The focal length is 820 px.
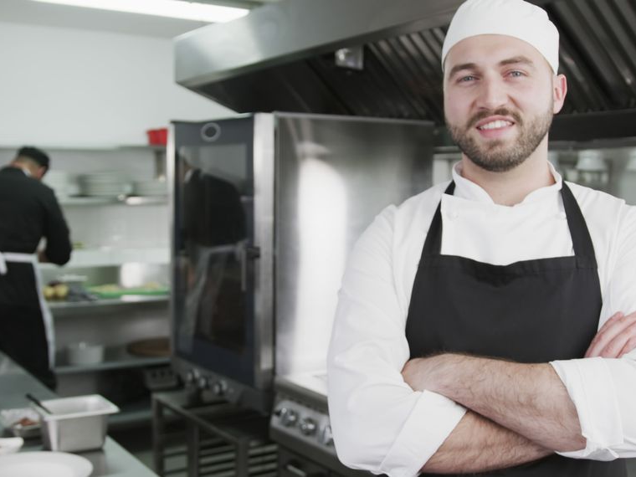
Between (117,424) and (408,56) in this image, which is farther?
(117,424)

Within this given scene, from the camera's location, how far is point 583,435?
4.60 ft

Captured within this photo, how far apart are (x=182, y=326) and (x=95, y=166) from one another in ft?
10.3

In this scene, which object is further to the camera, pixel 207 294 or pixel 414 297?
pixel 207 294

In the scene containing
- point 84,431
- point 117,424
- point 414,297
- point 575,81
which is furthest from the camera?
point 117,424

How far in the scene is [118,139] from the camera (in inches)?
259

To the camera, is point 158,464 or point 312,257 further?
point 158,464

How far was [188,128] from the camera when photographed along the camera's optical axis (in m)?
3.53

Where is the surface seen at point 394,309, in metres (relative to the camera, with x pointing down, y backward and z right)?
(0.14, -1.67, 0.16)

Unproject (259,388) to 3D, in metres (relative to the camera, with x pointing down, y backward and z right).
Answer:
(0.56, -3.07, -0.22)

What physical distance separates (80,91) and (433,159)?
391cm

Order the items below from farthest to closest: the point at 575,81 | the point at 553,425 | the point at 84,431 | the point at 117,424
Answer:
1. the point at 117,424
2. the point at 575,81
3. the point at 84,431
4. the point at 553,425

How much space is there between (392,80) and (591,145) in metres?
0.89

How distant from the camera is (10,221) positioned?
4742 mm

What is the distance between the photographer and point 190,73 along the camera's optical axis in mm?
3720

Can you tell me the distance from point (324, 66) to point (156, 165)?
3531 mm

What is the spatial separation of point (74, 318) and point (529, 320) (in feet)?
16.0

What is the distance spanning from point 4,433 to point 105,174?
3.85m

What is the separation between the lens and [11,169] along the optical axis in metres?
4.82

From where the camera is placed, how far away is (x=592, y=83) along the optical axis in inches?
100

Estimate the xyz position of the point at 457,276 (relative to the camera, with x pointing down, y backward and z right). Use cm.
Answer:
(8, -166, 29)

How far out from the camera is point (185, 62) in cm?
376

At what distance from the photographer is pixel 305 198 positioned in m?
3.10
